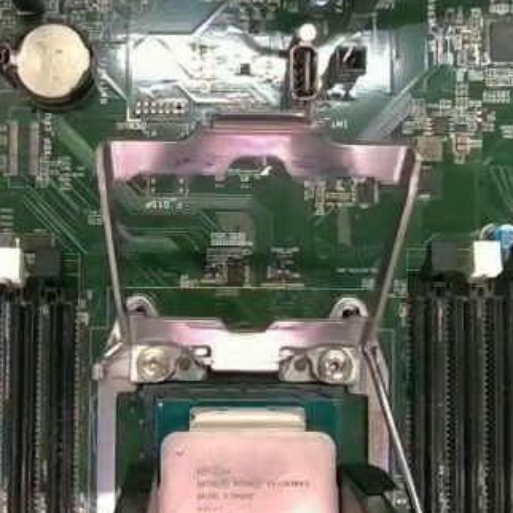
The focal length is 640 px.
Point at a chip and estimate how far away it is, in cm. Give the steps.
Location: (507, 34)
Opposite edges: (510, 21), (510, 62)
Apparent size = 62 - 21 = 41 px
Real size ~ 1.1 cm
Depth = focal length * real size / apparent size = 640 * 1.1 / 41 = 17.2 cm
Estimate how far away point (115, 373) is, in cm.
16.3
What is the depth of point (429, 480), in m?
0.163
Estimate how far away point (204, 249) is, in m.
0.168
